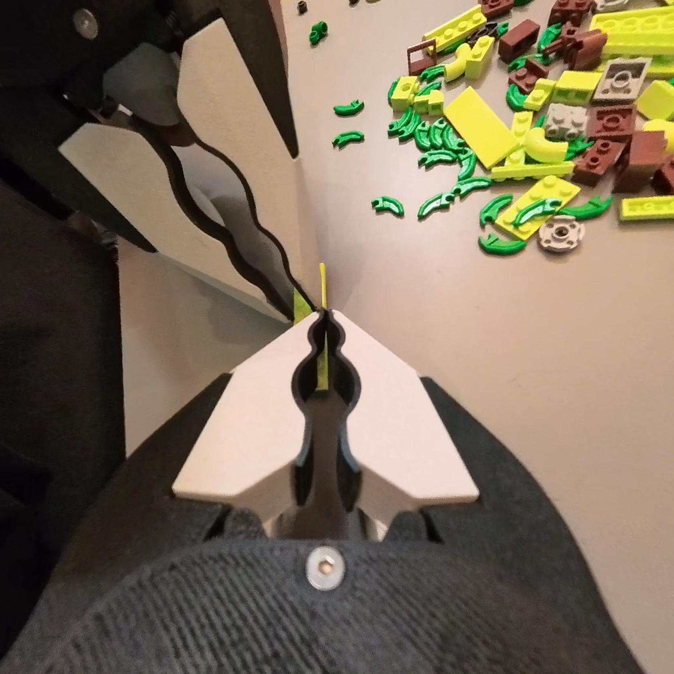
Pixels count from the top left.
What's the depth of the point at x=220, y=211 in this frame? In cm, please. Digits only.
21.6
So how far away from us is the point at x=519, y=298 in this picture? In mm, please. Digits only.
142
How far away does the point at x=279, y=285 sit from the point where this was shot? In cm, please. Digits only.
18.2
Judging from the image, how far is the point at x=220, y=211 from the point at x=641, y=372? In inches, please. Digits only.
9.1
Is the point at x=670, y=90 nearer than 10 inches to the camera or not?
yes
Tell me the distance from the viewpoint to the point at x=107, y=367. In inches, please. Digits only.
7.7
